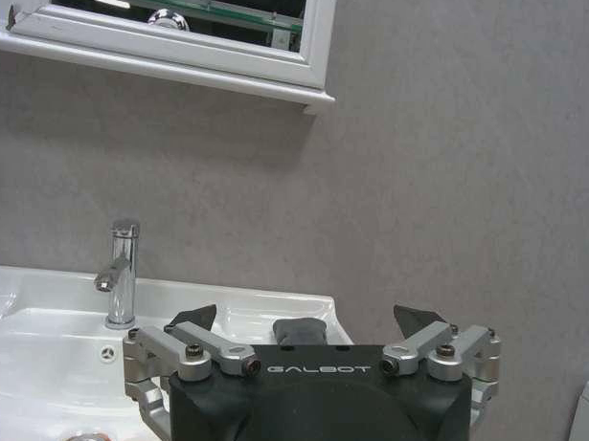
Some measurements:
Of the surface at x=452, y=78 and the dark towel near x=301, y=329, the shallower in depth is the dark towel near x=301, y=329.
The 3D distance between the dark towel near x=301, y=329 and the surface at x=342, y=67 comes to 51.0 cm.
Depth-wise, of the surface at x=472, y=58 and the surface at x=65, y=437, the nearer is the surface at x=65, y=437.
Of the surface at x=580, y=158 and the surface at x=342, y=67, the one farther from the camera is the surface at x=580, y=158.
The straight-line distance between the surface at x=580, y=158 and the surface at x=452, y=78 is 36.8 cm.
